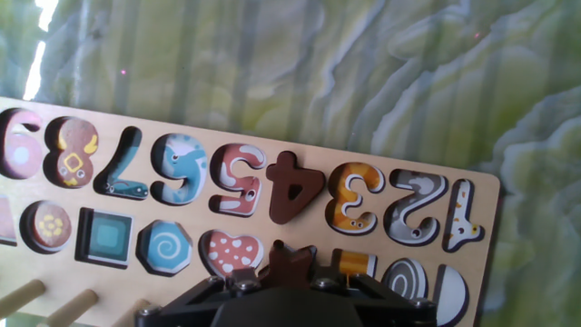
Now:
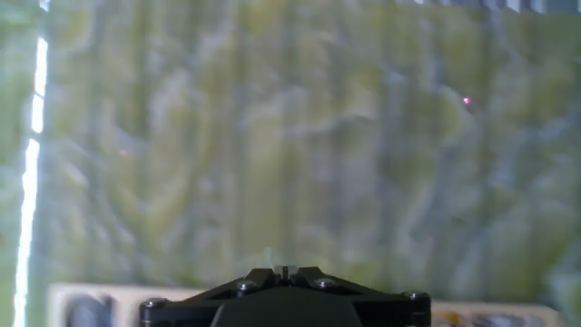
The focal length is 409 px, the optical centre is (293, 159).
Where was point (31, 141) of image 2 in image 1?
out of view
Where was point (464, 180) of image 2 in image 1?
out of view
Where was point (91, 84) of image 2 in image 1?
out of view
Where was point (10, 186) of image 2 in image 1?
out of view
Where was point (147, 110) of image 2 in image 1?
out of view
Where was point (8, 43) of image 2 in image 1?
out of view
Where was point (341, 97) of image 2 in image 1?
out of view
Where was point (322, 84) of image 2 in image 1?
out of view
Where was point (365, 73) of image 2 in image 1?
out of view
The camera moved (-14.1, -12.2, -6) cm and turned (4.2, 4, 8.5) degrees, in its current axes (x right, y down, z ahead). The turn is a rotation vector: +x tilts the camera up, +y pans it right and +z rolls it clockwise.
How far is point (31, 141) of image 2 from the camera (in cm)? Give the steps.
Same point in image 1: out of view, so can't triangulate
Depth by eye ≈ 32.9 cm
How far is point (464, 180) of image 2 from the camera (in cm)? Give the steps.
Same point in image 1: out of view, so can't triangulate
Depth by eye ≈ 33.4 cm
